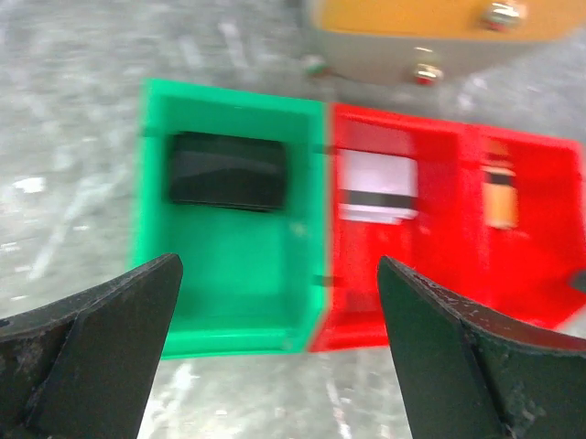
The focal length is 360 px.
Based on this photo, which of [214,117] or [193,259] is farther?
[193,259]

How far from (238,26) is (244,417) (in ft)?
1.101

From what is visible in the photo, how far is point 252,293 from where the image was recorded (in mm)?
297

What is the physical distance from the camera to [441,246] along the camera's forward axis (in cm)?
30.0

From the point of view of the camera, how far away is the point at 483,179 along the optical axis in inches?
10.91

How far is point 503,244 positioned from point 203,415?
1.083 ft

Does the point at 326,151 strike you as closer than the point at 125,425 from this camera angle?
No

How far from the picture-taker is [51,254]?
262 mm

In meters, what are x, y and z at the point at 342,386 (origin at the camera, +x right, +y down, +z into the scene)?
(0.044, 0.143, 0.309)

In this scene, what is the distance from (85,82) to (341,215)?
0.745ft

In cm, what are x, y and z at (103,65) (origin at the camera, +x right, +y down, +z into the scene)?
(-15.3, -12.7, 28.7)

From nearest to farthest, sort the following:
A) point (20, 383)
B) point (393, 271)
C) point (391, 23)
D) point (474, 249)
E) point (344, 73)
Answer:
point (20, 383)
point (393, 271)
point (391, 23)
point (474, 249)
point (344, 73)

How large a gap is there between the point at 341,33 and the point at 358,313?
0.221m

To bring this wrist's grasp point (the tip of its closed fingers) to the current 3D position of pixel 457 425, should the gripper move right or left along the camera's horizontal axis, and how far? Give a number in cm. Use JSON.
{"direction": "right", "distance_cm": 3.6}

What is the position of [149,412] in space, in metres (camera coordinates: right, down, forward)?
(-0.107, 0.143, 0.267)

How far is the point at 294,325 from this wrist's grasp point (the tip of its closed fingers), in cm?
13.1

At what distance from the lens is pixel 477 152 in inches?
10.96

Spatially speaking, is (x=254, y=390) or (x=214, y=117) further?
(x=254, y=390)

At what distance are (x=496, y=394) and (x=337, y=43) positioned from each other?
0.798ft

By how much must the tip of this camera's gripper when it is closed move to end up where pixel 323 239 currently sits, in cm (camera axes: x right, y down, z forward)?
(1.9, -0.7, 8.8)

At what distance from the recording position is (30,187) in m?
0.263

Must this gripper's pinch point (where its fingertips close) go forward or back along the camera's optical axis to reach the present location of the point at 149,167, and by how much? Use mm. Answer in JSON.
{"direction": "forward", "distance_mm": 66}

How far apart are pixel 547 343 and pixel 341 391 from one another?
275 mm

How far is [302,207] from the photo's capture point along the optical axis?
10.67 inches

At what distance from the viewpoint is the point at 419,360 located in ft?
0.335

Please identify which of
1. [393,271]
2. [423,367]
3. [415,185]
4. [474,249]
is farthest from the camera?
[415,185]

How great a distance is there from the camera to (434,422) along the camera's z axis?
0.092m
